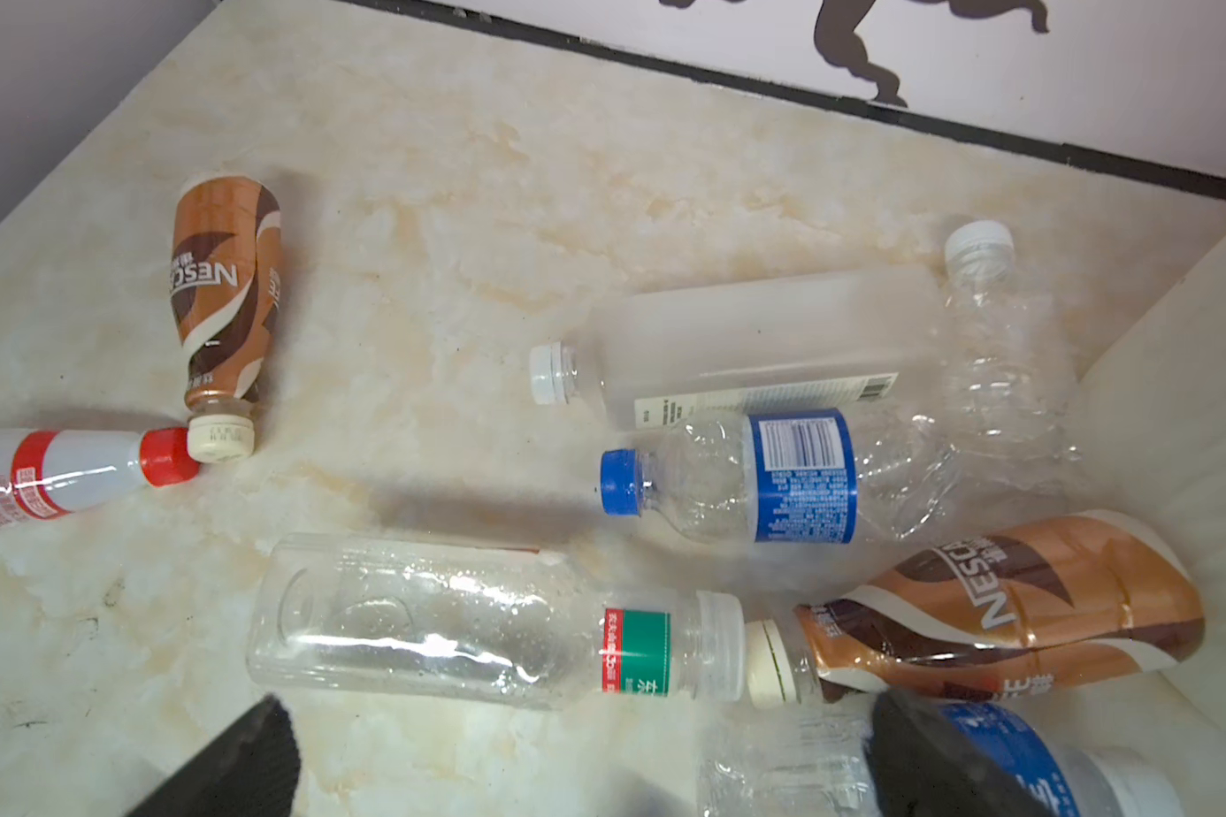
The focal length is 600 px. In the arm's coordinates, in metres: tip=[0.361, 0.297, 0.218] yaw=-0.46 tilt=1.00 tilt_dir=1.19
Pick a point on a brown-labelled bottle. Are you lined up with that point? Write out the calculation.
Brown-labelled bottle: pixel (1014, 608)
Going straight down, the gripper lands at: (627, 743)
Offset right in the picture ≈ 0.150 m
Offset up in the picture ≈ 0.039 m
Picture right, in the arm's axes = (cos(yaw), sin(yaw)) = (cos(-0.46), sin(-0.46)) = (0.896, -0.444)
Picture up, in the arm's axes = (-sin(yaw), cos(yaw)) = (0.444, 0.896)
Move = offset right * picture right + offset up * picture up = 0.150 * (0.896, -0.444) + 0.039 * (0.444, 0.896) = (0.152, -0.032) m
Target = tip + move = (0.361, 0.297) + (0.152, -0.032) = (0.513, 0.265) m
Length of the move = sqrt(0.152^2 + (-0.032)^2) = 0.155 m
Lined up (within 0.02 m)? 0.155 >= 0.02, so no
